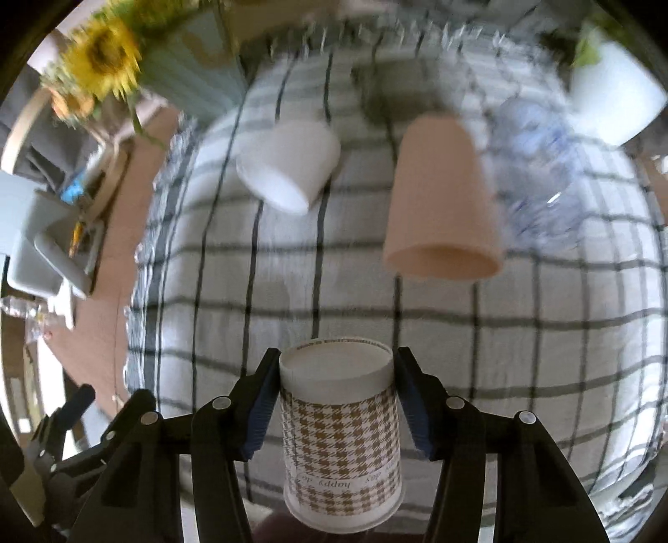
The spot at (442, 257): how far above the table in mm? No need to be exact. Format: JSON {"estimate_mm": 17}
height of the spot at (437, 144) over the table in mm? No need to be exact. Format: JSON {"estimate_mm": 59}
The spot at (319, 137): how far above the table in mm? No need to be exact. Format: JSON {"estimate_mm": 49}
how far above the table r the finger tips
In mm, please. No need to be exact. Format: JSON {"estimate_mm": 54}
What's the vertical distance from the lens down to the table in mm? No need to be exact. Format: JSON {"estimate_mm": 185}
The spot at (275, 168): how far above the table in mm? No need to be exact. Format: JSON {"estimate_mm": 61}
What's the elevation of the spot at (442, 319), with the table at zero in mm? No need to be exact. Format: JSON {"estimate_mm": 0}
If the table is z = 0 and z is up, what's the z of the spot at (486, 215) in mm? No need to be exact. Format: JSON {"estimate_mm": 62}
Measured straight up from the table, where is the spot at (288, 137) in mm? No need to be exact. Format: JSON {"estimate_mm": 60}
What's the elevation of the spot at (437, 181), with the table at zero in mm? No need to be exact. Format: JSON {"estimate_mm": 63}
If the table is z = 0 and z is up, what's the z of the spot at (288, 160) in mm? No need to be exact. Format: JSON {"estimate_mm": 58}
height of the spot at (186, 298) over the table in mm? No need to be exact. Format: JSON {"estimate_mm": 0}
